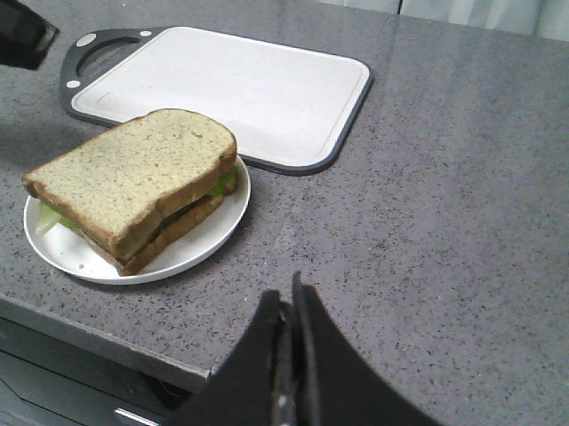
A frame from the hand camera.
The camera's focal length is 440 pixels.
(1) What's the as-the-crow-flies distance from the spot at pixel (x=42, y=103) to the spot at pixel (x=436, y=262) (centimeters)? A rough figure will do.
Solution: 46 cm
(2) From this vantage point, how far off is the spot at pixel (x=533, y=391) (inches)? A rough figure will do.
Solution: 11 in
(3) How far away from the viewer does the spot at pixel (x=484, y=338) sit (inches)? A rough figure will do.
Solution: 12 in
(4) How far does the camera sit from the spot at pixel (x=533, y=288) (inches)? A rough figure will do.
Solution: 13 in
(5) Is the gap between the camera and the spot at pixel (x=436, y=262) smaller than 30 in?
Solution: Yes
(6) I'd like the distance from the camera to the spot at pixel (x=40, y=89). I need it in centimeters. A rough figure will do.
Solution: 53 cm
